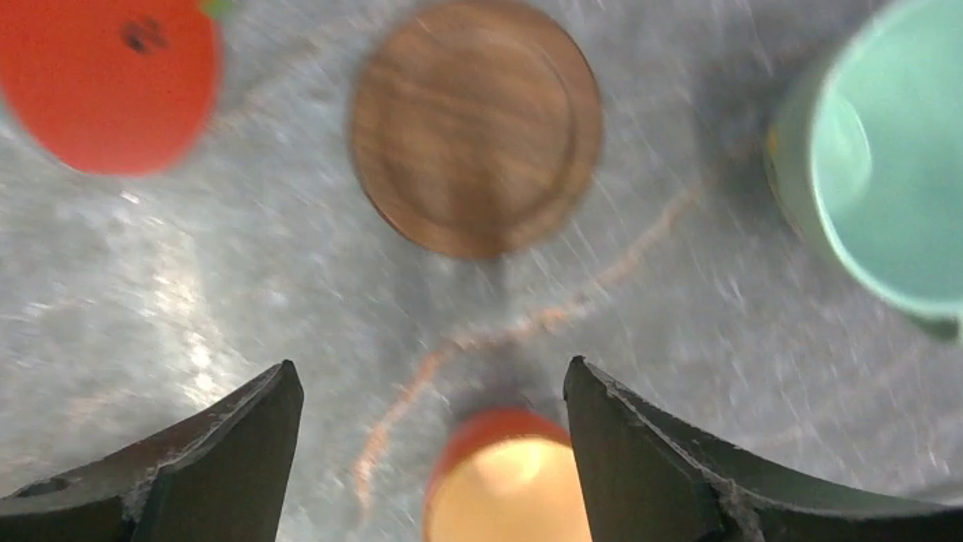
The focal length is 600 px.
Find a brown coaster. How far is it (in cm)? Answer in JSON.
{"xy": [475, 120], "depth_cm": 20.7}
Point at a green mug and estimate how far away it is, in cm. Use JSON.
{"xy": [913, 155], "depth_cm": 21.9}
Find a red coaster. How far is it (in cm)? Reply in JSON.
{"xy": [98, 65], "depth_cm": 19.8}
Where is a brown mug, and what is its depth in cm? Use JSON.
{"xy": [513, 521], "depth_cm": 22.1}
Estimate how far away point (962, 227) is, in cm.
19.9
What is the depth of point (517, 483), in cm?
23.4
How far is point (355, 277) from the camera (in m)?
0.222
